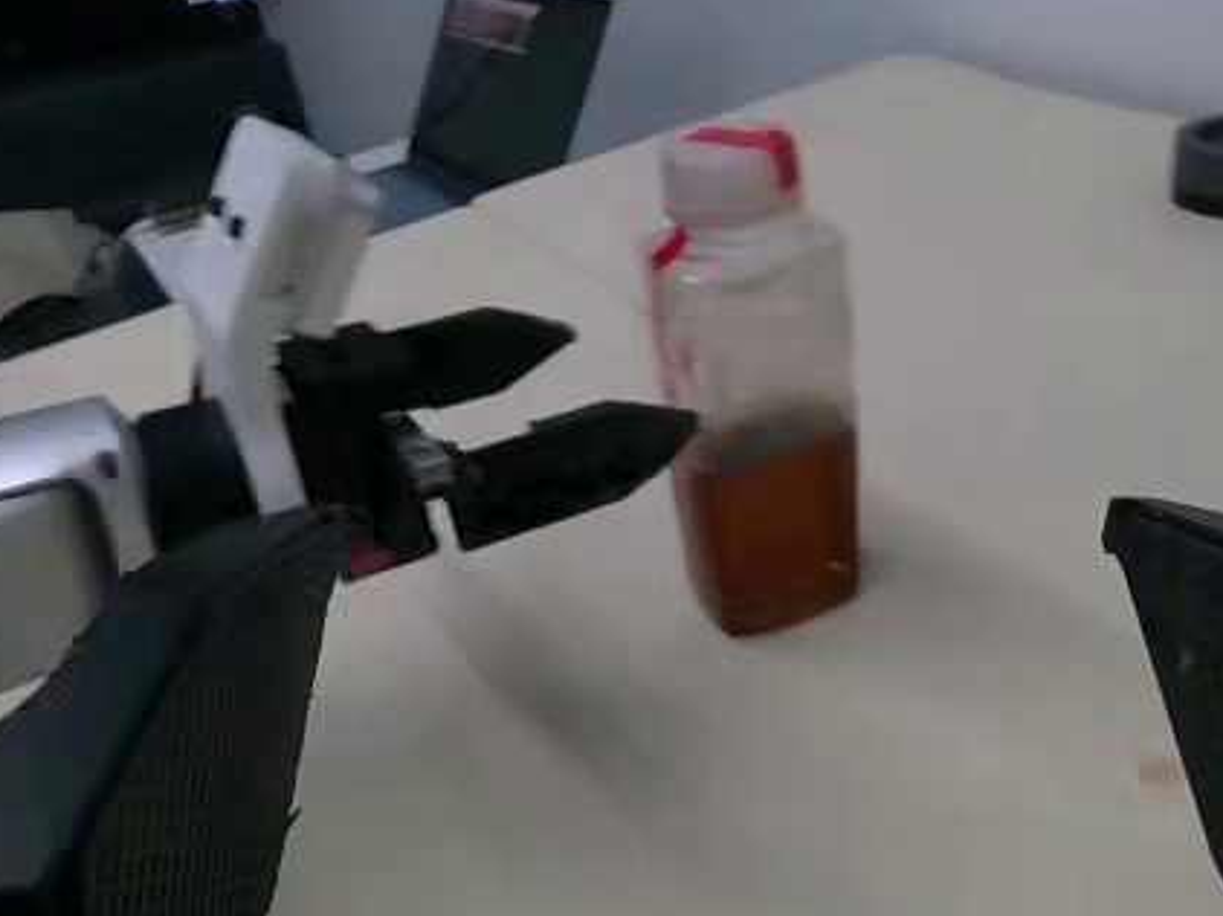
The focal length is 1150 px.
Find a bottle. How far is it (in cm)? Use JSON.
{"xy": [749, 273], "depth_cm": 31.4}
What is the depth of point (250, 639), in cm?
7.8
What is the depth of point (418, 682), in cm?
38.6
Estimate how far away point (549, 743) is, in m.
0.356
